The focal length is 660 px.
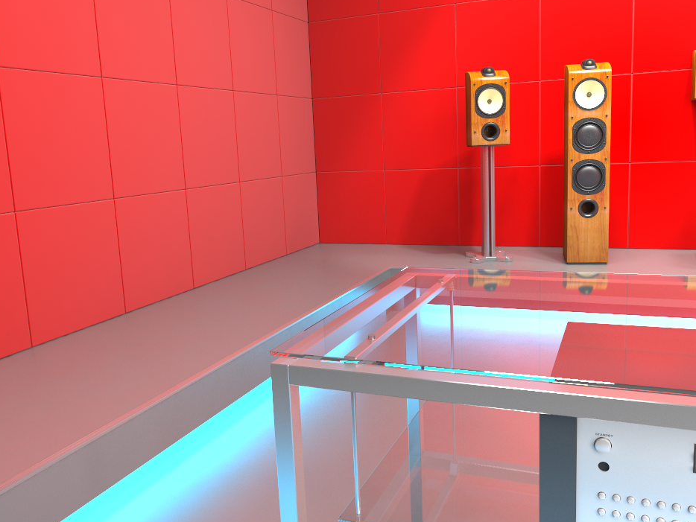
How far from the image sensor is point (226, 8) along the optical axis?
352 cm

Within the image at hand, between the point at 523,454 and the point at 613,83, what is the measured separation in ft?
11.0

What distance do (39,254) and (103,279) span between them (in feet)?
1.13

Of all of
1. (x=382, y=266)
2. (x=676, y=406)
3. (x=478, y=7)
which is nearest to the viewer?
(x=676, y=406)

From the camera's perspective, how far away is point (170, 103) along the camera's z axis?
310 centimetres

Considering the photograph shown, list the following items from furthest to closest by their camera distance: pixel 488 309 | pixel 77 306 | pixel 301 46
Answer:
pixel 301 46 → pixel 77 306 → pixel 488 309

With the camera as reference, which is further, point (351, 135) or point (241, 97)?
point (351, 135)

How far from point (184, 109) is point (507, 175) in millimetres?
2004

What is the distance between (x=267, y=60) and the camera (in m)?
3.93

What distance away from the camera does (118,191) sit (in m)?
2.80

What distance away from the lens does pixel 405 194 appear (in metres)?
4.37

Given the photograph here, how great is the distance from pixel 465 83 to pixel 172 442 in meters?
2.64

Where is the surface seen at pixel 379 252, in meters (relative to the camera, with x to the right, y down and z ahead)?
(0.20, -0.06, 4.18)

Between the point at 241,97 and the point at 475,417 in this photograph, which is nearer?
the point at 475,417

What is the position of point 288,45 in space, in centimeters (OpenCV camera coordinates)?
(-38, -136, 416)

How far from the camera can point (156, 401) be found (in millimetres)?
1833

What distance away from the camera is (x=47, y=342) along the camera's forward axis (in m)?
2.48

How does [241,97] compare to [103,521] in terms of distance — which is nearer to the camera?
[103,521]

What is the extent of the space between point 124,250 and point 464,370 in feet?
7.89

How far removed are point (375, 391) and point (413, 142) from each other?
3667mm

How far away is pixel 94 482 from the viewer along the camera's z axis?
1626mm

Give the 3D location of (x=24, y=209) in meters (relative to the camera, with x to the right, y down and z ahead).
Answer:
(-1.17, -0.19, 2.36)

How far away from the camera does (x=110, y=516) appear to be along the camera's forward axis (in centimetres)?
173
